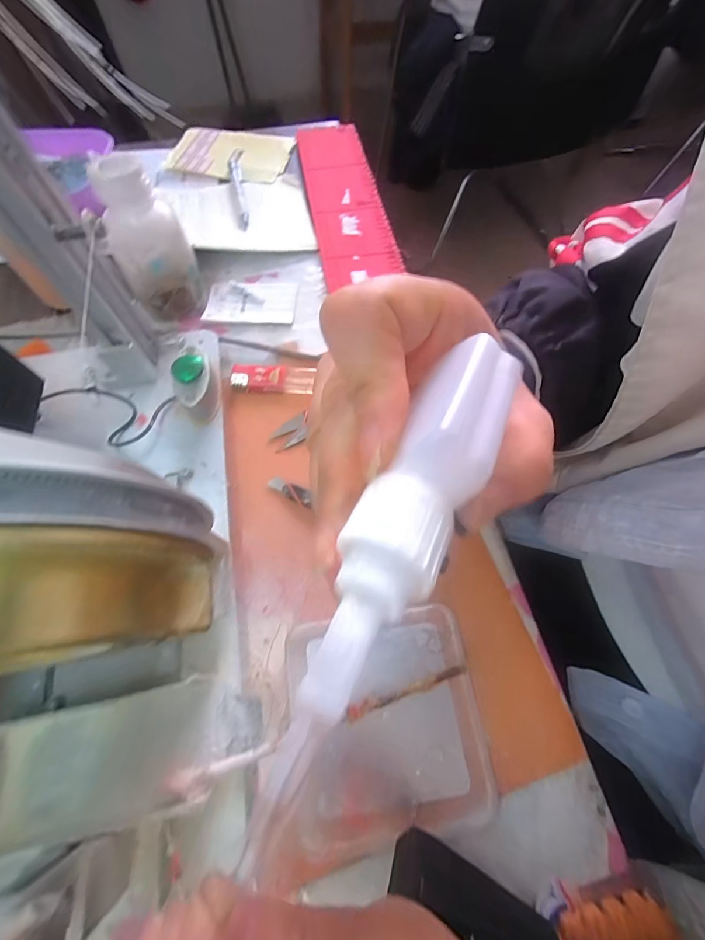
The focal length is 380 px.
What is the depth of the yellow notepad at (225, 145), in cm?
48.9
